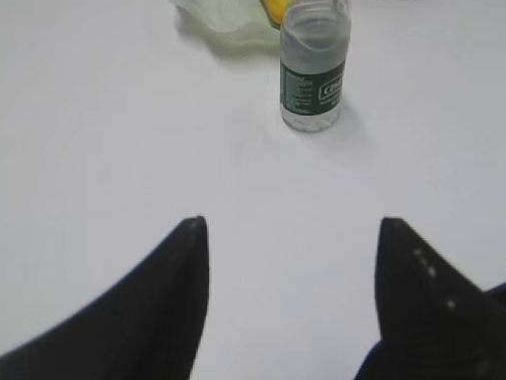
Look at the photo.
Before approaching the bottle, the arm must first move 0.02 metres to the right and 0.01 metres up.
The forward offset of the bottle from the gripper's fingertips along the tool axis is 0.28 metres.
